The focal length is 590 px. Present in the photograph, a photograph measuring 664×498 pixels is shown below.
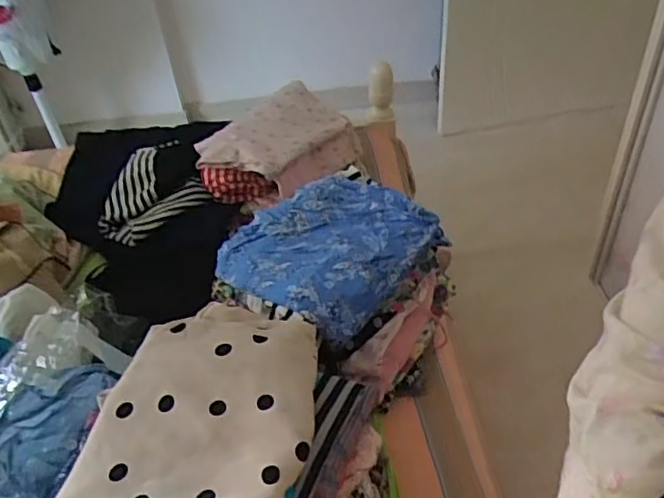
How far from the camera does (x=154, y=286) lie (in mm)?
1100

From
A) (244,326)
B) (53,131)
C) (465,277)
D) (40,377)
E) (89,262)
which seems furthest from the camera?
(53,131)

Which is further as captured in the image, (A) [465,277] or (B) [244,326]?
(A) [465,277]

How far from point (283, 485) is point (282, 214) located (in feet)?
1.330

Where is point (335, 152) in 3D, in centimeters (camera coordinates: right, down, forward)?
(0.7, -18.1, 111.5)

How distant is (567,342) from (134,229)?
3.892ft

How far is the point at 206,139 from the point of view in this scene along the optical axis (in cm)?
108.7

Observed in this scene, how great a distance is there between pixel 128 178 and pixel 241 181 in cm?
22.0

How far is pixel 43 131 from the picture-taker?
208.3 centimetres

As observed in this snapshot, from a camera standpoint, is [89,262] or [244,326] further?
[89,262]

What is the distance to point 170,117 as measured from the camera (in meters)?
2.254

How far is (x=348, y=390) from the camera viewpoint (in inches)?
25.16

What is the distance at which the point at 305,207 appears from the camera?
0.826 m

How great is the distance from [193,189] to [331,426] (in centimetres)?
62.0

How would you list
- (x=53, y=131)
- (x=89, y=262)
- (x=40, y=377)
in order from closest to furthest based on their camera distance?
(x=40, y=377)
(x=89, y=262)
(x=53, y=131)

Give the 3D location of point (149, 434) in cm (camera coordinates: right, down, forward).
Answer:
(-17.2, 17.4, 56.0)

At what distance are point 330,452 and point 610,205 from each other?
91.8cm

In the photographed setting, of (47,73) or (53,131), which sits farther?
(53,131)

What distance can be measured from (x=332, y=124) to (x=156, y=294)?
1.500ft

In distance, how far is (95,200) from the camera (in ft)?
3.676

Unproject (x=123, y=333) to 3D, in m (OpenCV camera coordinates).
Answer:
(-0.271, 0.109, 0.773)

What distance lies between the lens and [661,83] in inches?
40.64

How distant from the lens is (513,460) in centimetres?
133.9
